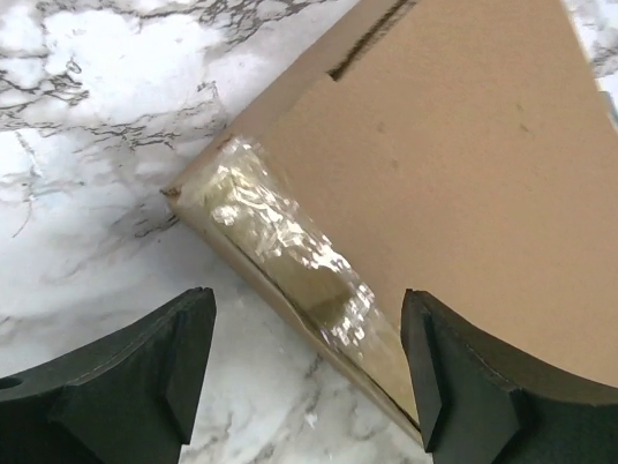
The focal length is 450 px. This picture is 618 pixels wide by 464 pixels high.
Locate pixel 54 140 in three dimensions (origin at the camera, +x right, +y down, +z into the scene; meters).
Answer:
(-0.094, -0.034, 0.170)

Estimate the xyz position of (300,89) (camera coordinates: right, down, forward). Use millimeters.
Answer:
(-3, -48, 154)

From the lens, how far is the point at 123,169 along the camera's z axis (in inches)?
7.15

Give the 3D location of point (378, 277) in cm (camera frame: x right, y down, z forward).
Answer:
(2.6, 1.7, 16.6)

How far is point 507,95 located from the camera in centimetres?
18.6

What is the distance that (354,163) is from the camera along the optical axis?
156 mm

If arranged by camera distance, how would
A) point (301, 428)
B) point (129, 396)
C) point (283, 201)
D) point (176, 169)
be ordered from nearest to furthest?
point (129, 396) < point (283, 201) < point (176, 169) < point (301, 428)

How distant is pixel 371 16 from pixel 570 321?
0.574 ft

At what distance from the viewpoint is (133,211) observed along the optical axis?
0.185 meters

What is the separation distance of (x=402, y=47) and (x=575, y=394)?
0.434 ft

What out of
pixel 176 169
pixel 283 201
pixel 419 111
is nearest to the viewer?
pixel 283 201

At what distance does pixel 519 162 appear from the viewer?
19.2 centimetres

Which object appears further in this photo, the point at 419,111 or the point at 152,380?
the point at 419,111

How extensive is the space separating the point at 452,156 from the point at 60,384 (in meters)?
0.151

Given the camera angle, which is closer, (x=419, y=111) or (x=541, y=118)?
(x=419, y=111)

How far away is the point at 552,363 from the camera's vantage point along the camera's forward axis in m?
0.219

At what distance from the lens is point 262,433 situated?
0.725 ft

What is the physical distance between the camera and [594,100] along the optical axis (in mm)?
210

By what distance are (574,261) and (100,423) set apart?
219 mm

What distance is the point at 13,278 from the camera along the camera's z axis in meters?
0.168

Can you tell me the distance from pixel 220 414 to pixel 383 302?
3.94 inches

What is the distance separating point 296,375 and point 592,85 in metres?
0.200

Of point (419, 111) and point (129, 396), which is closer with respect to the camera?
point (129, 396)
